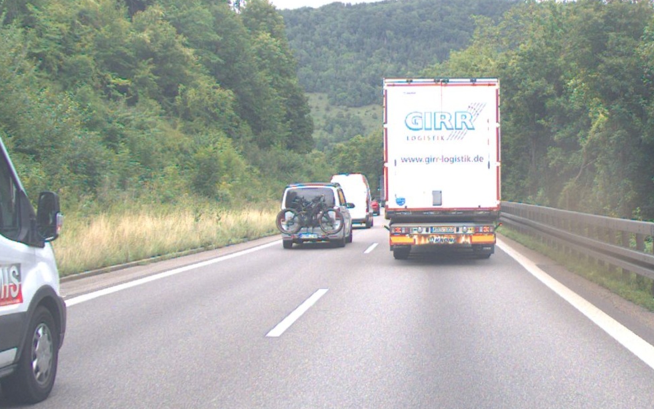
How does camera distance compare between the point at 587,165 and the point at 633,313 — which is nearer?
the point at 633,313

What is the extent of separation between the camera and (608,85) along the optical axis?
4342 centimetres

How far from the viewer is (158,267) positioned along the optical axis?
24.6 meters

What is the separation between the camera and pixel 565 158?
2301 inches

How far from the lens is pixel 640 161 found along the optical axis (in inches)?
1647

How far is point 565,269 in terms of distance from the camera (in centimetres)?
2283

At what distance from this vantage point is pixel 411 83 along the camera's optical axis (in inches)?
896

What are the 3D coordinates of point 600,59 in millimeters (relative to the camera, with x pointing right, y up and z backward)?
(10922, 5551, -42223)

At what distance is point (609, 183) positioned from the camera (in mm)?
48313

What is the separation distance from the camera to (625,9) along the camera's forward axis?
43.3 m

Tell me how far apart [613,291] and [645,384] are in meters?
9.01

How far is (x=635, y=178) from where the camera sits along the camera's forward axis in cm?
4254

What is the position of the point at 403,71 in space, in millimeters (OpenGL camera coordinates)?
(1611, 2672, -22689)

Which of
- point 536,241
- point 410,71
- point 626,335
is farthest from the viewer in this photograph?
point 536,241

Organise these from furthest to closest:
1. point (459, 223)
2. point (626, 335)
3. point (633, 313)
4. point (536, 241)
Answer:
point (536, 241) > point (459, 223) > point (633, 313) > point (626, 335)

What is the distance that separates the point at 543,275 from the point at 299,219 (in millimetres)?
11637

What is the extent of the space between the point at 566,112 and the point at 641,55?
1790 centimetres

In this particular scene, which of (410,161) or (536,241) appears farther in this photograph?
(536,241)

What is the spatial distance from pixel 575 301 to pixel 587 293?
151 cm

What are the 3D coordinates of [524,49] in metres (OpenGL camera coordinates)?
(12.40, 9.30, -66.79)

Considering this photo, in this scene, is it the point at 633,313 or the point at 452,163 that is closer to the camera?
the point at 633,313

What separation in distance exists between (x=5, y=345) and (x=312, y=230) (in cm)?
2432

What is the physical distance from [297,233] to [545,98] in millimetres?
36078
